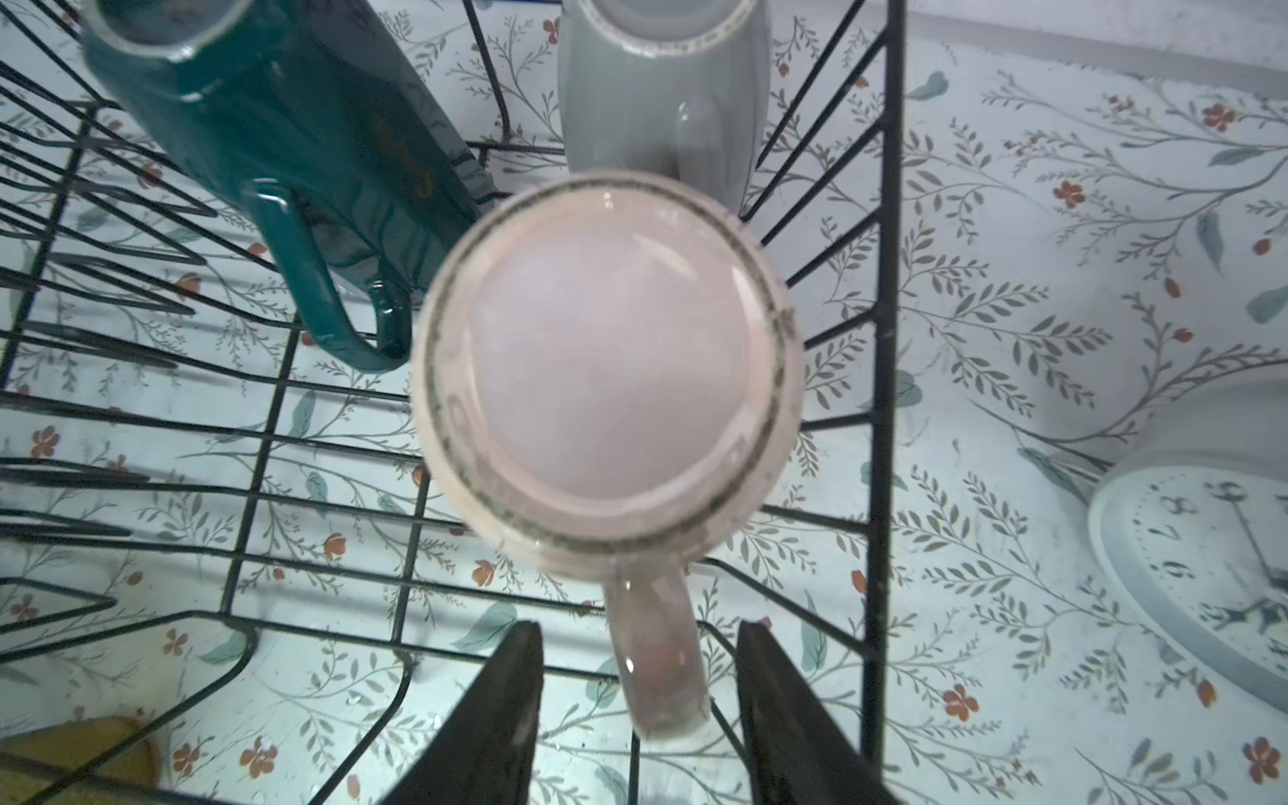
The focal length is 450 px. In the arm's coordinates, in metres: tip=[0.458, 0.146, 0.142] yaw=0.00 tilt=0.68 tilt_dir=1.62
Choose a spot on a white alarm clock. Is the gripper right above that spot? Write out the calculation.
White alarm clock: pixel (1156, 493)
Where the gripper would land: (652, 565)
Gap right in the image ≈ 0.199 m
Gap up in the image ≈ 0.032 m
Image right, in the arm's axes = (cos(yaw), sin(yaw)) = (cos(0.00), sin(0.00)) = (1.000, 0.000)
Image up, in the arm's axes = (-sin(yaw), cos(yaw)) = (0.000, 1.000)
Move = gap right * image right + gap up * image up = 0.199 * (1.000, 0.000) + 0.032 * (0.000, 1.000) = (0.199, 0.032) m
New position = tip + move = (0.458, 0.146) + (0.199, 0.032) = (0.657, 0.178) m
Distance to move = sqrt(0.199^2 + 0.032^2) = 0.202 m
Lined up (within 0.02 m)? 0.202 >= 0.02, so no
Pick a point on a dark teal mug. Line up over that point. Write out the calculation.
Dark teal mug: pixel (279, 93)
Where the gripper would land: (652, 565)
Gap right in the image ≈ -0.101 m
Gap up in the image ≈ 0.132 m
Image right, in the arm's axes = (cos(yaw), sin(yaw)) = (cos(0.00), sin(0.00)) = (1.000, 0.000)
Image up, in the arm's axes = (-sin(yaw), cos(yaw)) = (0.000, 1.000)
Move = gap right * image right + gap up * image up = -0.101 * (1.000, 0.000) + 0.132 * (0.000, 1.000) = (-0.101, 0.132) m
New position = tip + move = (0.458, 0.146) + (-0.101, 0.132) = (0.357, 0.278) m
Distance to move = sqrt((-0.101)^2 + 0.132^2) = 0.166 m
Lined up already (within 0.02 m)? 0.166 >= 0.02, so no
